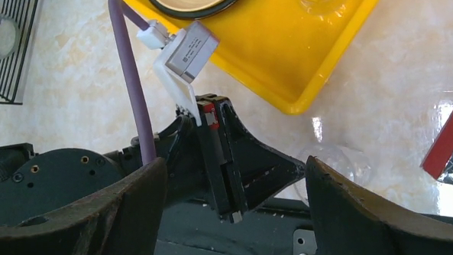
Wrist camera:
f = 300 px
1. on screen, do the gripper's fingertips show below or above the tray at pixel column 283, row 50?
Below.
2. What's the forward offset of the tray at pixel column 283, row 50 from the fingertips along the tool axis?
22.2 centimetres.
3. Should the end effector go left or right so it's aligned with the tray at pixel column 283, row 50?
Right.
